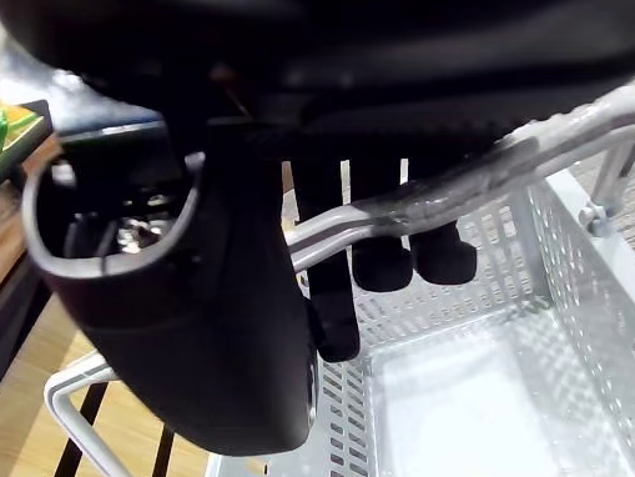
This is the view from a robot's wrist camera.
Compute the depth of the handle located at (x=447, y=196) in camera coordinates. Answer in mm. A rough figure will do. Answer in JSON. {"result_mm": 80}
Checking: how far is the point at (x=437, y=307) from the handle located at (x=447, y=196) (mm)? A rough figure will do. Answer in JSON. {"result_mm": 332}
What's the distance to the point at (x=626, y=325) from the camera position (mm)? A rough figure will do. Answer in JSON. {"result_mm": 170}
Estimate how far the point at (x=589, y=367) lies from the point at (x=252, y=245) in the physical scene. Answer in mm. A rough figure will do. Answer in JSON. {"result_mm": 319}
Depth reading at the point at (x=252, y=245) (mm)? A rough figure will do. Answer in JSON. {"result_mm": 65}
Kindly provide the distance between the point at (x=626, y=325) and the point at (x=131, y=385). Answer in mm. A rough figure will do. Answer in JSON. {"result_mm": 204}
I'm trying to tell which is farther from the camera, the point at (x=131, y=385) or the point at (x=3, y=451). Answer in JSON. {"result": "point at (x=3, y=451)"}
